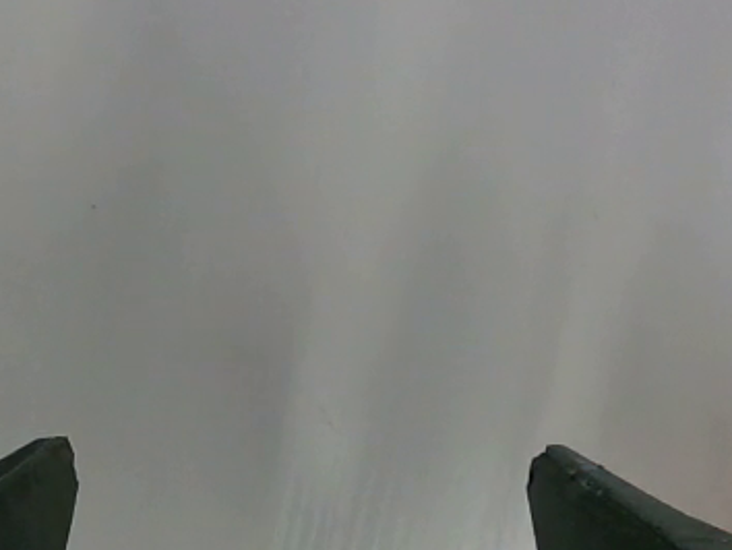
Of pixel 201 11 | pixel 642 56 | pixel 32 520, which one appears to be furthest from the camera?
pixel 642 56

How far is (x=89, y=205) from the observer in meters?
0.222

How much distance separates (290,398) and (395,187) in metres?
0.068

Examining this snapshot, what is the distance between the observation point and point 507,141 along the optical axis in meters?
0.247

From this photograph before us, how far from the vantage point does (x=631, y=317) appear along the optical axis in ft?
0.810

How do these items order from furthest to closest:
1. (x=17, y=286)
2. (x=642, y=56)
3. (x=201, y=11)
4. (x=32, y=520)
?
1. (x=642, y=56)
2. (x=201, y=11)
3. (x=17, y=286)
4. (x=32, y=520)

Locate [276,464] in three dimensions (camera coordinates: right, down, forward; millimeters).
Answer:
(-25, 53, 222)

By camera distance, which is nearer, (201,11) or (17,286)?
(17,286)

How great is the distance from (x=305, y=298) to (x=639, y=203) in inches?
4.13

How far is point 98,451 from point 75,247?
5.7 cm

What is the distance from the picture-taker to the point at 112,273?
8.68 inches

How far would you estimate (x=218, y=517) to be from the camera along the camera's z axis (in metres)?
0.217

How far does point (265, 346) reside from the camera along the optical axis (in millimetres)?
226

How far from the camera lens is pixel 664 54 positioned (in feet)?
0.854

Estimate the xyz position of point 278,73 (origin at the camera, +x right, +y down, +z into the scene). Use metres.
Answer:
(-0.026, -0.057, 0.237)

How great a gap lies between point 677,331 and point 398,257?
0.286 ft

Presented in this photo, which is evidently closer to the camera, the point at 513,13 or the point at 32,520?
the point at 32,520

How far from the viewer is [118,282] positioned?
220 millimetres

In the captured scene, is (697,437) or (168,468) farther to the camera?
(697,437)

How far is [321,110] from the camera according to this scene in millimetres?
238

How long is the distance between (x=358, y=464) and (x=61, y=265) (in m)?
0.100

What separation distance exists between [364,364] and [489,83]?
0.091 meters

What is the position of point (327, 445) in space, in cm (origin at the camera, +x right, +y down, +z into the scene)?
(-1.1, 4.8, 22.5)
